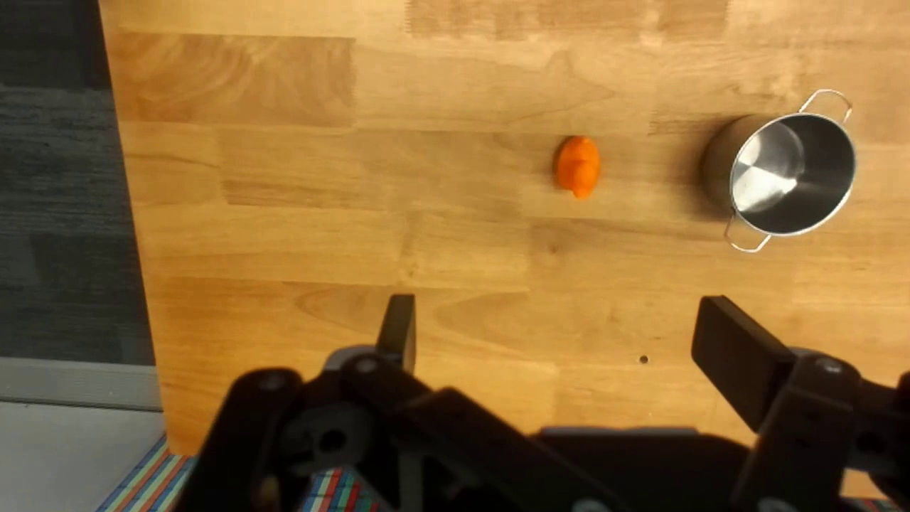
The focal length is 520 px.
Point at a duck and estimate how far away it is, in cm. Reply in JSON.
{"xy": [579, 167], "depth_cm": 45.6}
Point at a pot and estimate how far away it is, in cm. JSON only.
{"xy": [786, 178], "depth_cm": 46.7}
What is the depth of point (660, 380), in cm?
55.4
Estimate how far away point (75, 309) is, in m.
1.49
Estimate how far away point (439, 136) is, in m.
0.49
